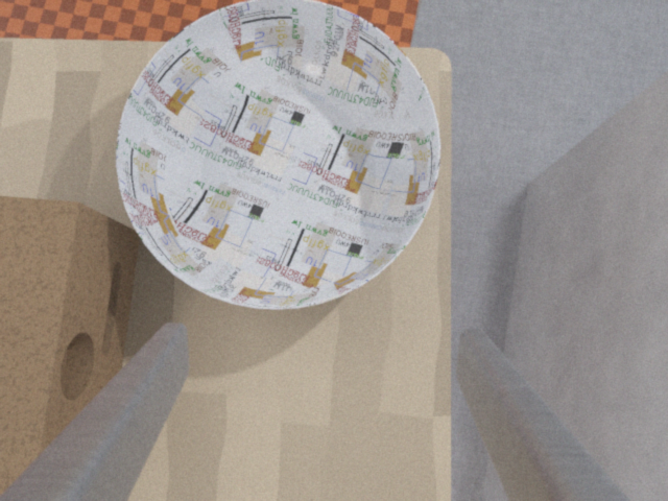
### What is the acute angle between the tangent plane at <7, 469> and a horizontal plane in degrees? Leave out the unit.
0

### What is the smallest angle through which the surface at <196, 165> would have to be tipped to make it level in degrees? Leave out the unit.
37

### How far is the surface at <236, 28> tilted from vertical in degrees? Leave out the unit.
11

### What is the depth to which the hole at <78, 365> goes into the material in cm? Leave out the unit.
2.0

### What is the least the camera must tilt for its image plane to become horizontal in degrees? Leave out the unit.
9

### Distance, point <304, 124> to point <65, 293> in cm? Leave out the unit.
23.1

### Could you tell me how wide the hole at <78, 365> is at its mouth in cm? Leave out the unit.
4.5

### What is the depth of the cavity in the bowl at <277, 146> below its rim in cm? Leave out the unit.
7.5

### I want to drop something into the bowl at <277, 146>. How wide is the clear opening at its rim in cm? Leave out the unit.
22.5

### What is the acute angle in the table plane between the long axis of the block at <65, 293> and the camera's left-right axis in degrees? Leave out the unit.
85

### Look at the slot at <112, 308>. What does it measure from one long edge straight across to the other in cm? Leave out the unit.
1.5

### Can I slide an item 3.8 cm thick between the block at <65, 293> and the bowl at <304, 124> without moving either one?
no

